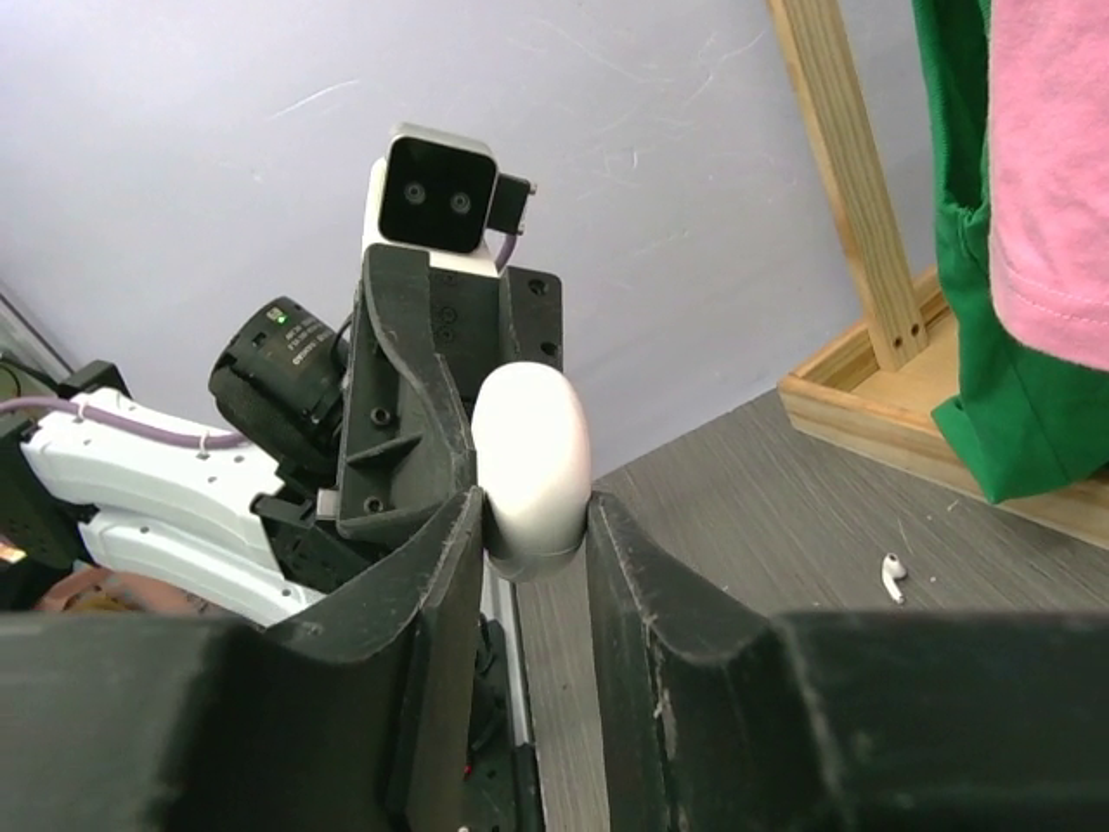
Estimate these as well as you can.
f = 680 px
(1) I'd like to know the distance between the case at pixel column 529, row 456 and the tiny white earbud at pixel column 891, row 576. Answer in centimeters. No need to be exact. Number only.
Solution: 39
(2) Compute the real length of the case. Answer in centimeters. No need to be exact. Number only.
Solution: 5
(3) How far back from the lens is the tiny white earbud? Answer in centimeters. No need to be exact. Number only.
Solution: 44
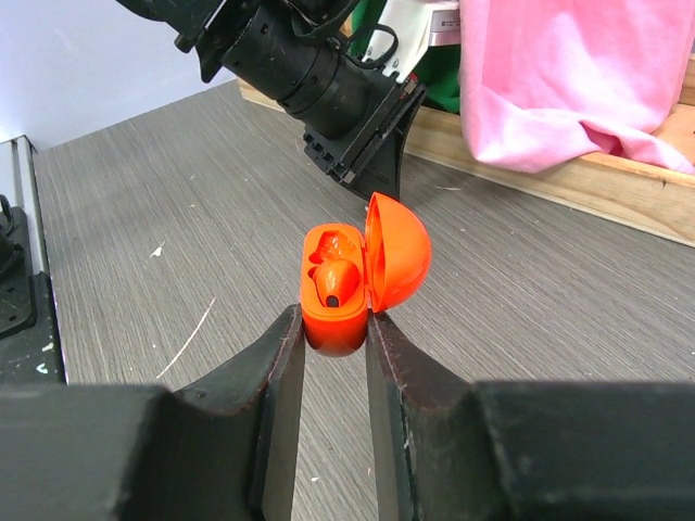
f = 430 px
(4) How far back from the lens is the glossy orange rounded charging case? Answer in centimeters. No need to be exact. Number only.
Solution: 12
